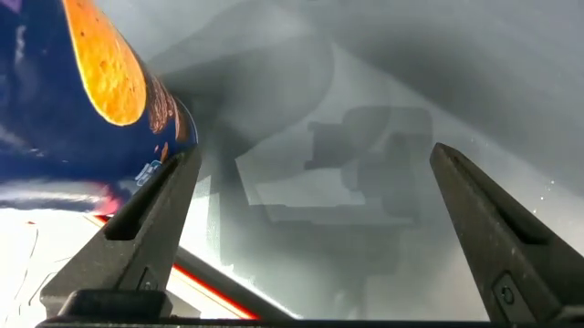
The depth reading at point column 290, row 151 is 15.9 centimetres.
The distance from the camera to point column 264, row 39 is 17.2 centimetres.
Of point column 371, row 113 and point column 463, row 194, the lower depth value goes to point column 463, row 194.
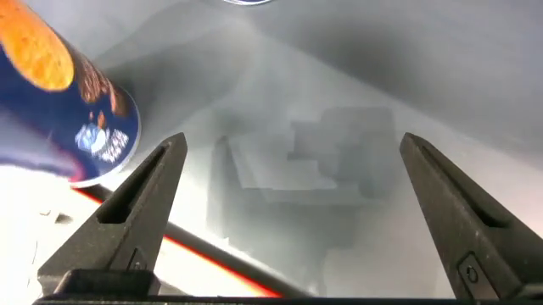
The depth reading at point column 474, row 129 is 19.7 centimetres.
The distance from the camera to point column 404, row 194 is 18.0 centimetres.
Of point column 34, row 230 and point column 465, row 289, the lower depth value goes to point column 465, row 289.
